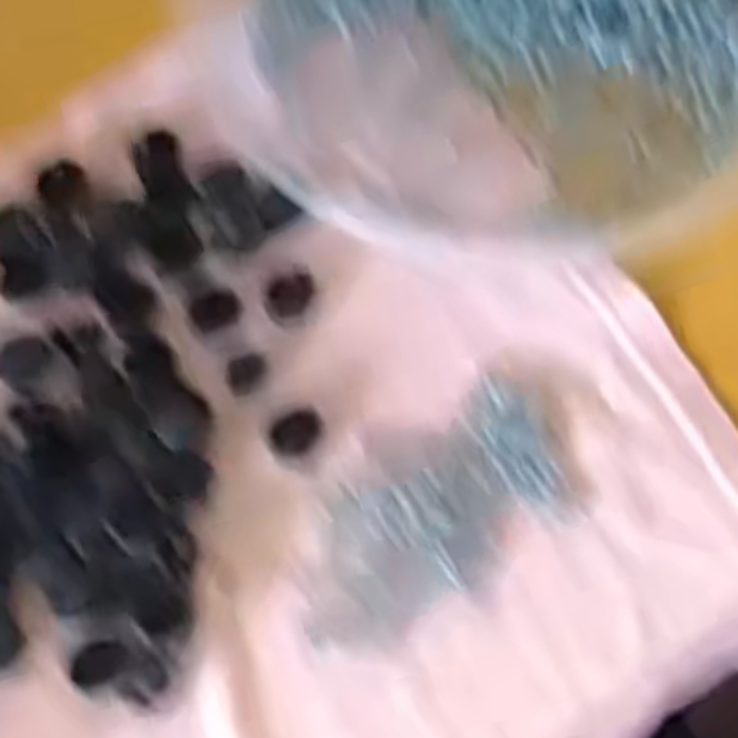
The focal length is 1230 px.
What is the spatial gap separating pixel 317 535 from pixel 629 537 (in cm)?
8.9

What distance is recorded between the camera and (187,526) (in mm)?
347

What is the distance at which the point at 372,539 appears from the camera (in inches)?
13.73

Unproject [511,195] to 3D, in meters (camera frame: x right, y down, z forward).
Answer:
(0.044, -0.054, 0.386)

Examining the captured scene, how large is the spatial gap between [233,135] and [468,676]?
0.181 m

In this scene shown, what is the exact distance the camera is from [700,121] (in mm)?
395

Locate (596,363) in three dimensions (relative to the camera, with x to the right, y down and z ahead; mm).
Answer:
(68, -2, 368)

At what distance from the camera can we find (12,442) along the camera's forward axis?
1.141ft

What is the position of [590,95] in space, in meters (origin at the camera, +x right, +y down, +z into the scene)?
(0.071, -0.087, 0.395)

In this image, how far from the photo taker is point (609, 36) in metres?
0.397

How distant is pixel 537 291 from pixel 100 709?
176mm

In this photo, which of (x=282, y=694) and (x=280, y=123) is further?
(x=280, y=123)

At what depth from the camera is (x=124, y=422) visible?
1.167 feet

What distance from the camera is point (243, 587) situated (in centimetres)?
34.3

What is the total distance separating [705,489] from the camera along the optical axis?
1.172 feet

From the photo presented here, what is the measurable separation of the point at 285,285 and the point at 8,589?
12.0 centimetres

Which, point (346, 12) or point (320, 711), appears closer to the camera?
point (320, 711)

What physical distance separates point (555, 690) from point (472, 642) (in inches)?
1.02

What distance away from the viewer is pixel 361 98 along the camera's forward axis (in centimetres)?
39.4

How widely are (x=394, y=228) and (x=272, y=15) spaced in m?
0.084
